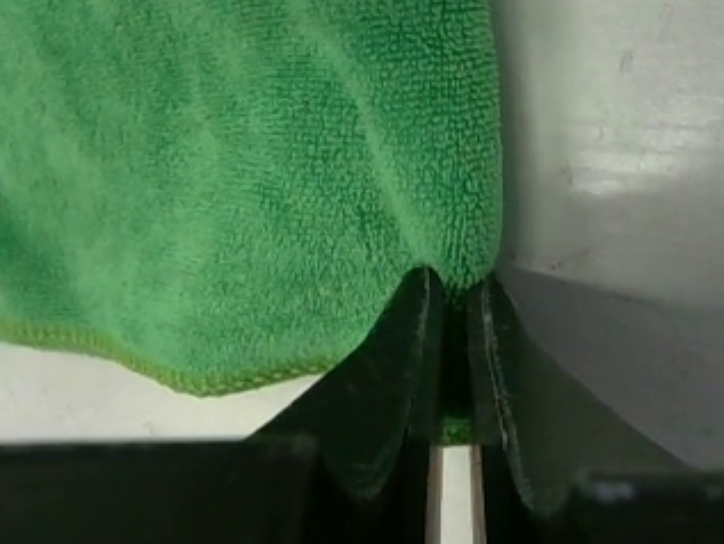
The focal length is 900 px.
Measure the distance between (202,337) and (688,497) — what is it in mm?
171

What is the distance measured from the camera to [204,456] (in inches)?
1.41

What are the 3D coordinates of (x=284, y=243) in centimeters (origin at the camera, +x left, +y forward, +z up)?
(1.4, 17.3, 0.6)

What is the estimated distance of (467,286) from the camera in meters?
0.142

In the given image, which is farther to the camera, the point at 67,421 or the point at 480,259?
the point at 67,421

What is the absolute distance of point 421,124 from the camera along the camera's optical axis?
0.141m

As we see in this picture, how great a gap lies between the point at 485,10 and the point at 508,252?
0.131 ft

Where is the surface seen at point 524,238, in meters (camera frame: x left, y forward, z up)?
(-0.026, 0.144, 0.005)

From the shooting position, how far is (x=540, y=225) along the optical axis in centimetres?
14.1

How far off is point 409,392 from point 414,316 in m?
0.026

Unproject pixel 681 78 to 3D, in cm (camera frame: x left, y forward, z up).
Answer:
(-4.4, 11.7, 2.6)

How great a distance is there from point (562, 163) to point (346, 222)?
1.68 inches

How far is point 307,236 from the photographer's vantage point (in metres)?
0.168

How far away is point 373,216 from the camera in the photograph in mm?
156

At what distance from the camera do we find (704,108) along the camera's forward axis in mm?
116

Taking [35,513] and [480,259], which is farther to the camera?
[480,259]

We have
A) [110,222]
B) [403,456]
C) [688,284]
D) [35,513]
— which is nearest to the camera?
[35,513]

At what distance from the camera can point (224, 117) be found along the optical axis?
0.175m

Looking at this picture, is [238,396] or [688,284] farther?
[238,396]

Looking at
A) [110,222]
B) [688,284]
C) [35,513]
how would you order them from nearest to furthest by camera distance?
[35,513] < [688,284] < [110,222]

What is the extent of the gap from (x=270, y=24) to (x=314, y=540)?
0.130 metres

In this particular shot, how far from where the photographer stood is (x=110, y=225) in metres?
0.213
